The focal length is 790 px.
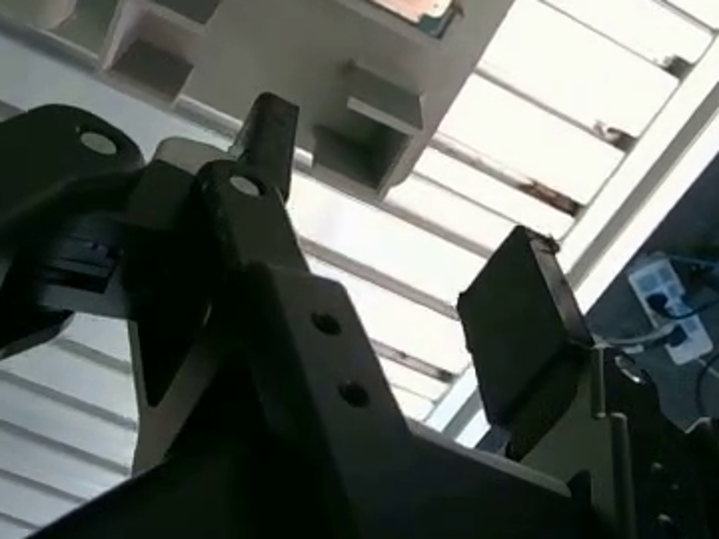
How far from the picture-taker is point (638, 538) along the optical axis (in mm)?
81

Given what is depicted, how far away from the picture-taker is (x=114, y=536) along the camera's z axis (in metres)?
0.06

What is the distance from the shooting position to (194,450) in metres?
0.08

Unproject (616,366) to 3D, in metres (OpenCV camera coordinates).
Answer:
(0.038, 0.014, 0.118)

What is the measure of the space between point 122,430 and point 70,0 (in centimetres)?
31.9

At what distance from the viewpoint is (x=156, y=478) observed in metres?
0.07

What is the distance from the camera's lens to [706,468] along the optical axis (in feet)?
0.36

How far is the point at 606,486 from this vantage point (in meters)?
0.09

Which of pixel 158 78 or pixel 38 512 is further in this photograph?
pixel 38 512

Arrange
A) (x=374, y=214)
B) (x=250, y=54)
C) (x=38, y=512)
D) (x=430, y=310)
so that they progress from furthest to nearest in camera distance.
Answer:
1. (x=38, y=512)
2. (x=430, y=310)
3. (x=374, y=214)
4. (x=250, y=54)

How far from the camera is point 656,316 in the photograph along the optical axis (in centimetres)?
136.5

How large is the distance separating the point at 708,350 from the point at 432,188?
1.19m

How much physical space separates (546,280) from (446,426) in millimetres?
329

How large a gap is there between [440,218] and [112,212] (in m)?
0.29

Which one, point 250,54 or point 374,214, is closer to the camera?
point 250,54

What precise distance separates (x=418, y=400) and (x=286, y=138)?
33.0cm

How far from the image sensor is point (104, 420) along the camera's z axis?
45.7 centimetres

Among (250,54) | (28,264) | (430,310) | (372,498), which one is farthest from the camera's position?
(430,310)

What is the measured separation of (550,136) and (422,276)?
3.69 inches

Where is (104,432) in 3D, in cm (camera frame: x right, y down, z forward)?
(-14.9, 9.5, 46.2)

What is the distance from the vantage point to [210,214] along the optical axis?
0.10m

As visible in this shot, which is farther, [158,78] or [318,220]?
[318,220]

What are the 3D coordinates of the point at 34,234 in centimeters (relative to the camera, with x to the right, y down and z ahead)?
(-3.8, -0.4, 9.1)
